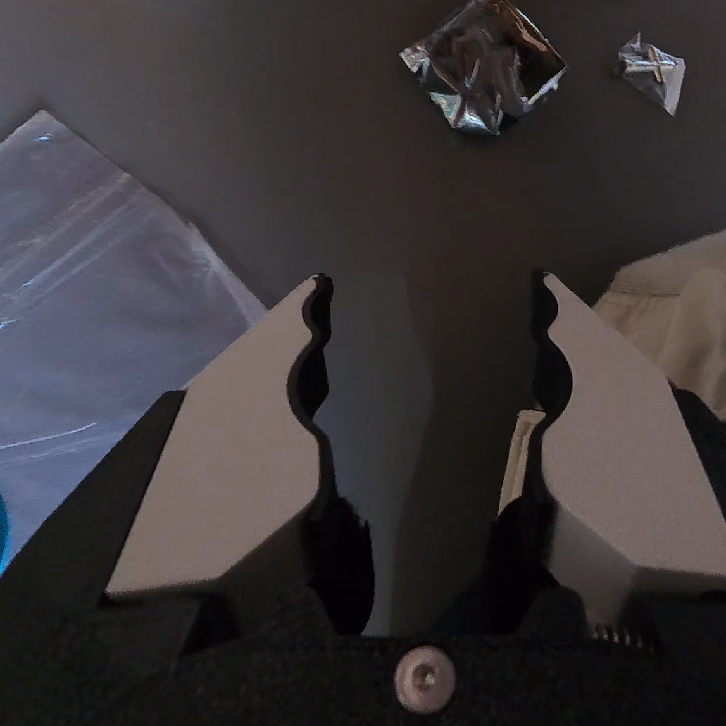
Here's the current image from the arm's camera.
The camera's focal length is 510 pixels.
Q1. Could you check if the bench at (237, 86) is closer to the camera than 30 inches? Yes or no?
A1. yes

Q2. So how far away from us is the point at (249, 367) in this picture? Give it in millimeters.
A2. 101

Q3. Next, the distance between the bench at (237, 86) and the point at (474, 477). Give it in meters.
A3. 0.260

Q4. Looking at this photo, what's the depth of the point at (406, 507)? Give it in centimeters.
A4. 29.9

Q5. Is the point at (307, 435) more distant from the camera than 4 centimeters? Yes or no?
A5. yes

